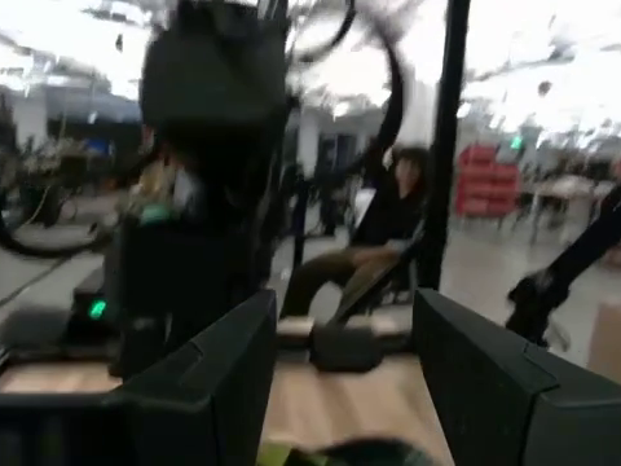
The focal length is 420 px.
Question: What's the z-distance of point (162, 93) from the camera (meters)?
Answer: ~0.17 m

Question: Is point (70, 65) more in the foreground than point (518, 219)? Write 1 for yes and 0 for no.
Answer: 1

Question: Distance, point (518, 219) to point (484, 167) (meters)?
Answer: ~0.85 m

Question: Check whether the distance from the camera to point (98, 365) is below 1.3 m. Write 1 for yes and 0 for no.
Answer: 1

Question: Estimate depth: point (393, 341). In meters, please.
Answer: ~0.83 m

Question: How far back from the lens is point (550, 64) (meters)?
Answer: ~4.92 m

